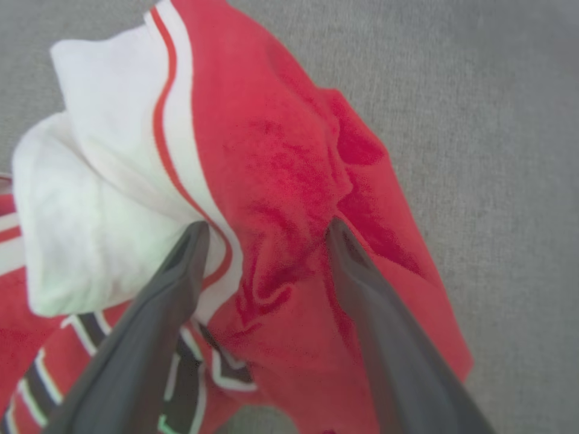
Between the spot at pixel (526, 399) and the spot at pixel (380, 37), which is at greater depth?
Answer:
The spot at pixel (380, 37)
Which is the closer of the two, the spot at pixel (482, 76) or the spot at pixel (570, 369)?
Answer:
The spot at pixel (570, 369)
Guess how far the spot at pixel (491, 208) is from the lens.
Answer:
14.9 centimetres
